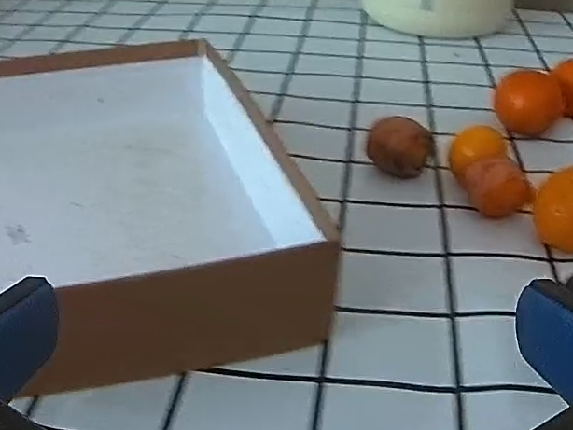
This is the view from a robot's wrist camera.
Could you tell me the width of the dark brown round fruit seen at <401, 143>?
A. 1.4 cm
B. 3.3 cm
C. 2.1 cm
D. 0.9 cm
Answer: B
